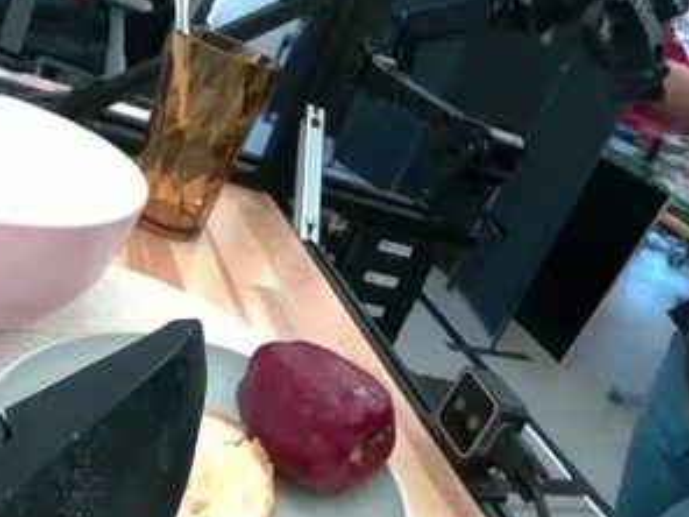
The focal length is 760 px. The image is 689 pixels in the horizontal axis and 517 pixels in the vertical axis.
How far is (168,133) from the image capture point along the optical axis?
0.585 meters

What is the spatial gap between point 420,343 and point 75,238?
260.0 cm

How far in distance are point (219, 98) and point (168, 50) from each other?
0.055 m

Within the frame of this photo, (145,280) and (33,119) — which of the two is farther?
(145,280)

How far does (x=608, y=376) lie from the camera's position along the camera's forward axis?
341.7 cm

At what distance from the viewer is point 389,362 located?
0.574m

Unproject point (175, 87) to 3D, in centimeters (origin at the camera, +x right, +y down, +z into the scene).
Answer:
(-12.7, -13.0, 57.1)

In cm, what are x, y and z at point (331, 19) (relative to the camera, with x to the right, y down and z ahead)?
(-1.3, -24.8, 77.4)

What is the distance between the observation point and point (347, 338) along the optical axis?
1.901ft

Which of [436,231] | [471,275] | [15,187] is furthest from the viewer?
[471,275]

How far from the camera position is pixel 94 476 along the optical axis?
0.250 feet

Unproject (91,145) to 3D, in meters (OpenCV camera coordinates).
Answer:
(-0.151, -0.068, 0.455)

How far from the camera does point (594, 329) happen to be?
340.9 centimetres

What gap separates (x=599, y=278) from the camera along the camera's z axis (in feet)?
10.372

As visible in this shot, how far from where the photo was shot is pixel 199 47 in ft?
1.820

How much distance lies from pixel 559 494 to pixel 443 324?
1.004 metres

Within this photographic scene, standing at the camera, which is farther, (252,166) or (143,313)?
(252,166)

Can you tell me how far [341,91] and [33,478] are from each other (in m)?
0.790

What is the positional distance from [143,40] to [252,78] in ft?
5.265

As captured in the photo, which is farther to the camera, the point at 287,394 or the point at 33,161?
the point at 33,161

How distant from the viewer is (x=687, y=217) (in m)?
3.137

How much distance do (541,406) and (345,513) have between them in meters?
2.634

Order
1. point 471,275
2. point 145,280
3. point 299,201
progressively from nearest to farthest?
point 145,280 < point 299,201 < point 471,275
